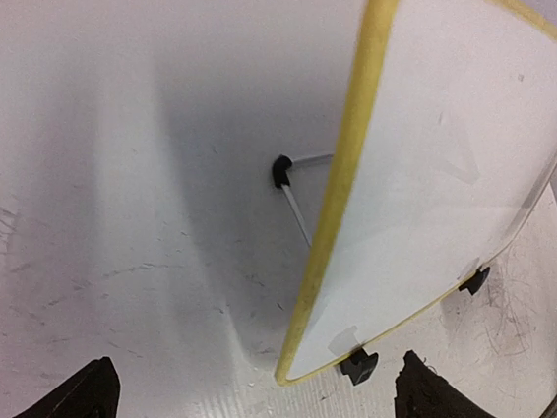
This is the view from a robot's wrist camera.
Query: Please determine whether point (303,111) is closer to the camera than point (420,224). Return a boolean.
Result: false
Query: Please determine whether point (68,256) is closer to the camera than point (124,41). Return a boolean.
Result: true
Query: Please determine whether point (252,134) is closer to the camera than point (73,230). Return a boolean.
Result: false
Query: From where this photo was taken, how far away is point (13,399)? Use m. Tell me briefly.
Result: 0.133 m, roughly.
